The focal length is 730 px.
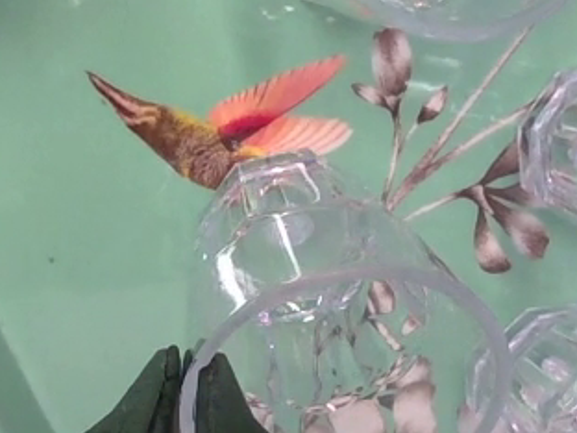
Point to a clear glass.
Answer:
[350, 365]

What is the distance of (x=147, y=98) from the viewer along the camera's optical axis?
194mm

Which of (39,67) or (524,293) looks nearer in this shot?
(39,67)

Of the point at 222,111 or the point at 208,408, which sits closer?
the point at 208,408

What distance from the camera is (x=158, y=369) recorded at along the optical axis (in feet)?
0.413

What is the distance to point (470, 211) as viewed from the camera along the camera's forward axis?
227 mm

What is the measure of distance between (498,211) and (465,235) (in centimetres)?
1.2

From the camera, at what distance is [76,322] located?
204mm

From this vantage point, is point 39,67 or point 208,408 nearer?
point 208,408

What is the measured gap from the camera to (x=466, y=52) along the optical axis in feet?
0.704

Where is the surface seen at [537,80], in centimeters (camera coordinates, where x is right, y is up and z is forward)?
(7.2, 3.9, 22.2)

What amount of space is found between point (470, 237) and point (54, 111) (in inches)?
5.04

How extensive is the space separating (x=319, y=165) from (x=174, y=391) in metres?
0.116

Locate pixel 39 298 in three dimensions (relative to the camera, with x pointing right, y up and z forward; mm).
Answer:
(-70, -23, 199)

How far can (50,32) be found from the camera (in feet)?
0.605

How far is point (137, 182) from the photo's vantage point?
0.652 ft

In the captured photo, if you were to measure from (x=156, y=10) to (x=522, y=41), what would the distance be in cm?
10.4

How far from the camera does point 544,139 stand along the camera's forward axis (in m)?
0.226
